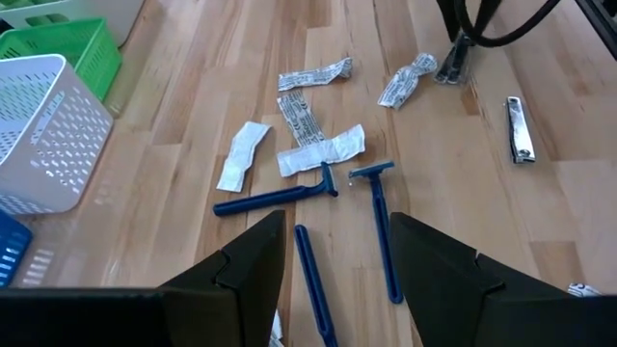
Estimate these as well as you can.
(1) How much approach distance remains between the fingertips and the blue basket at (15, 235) (cm)? Leave out the unit.
Solution: 15.6
(2) teleop check: sideways distance from claw to the blue basket (cm)?
Solution: left: 28.7
(3) Lateral offset direction of the blue plastic razor at (301, 234) relative to the TCP: left or right?
Solution: left
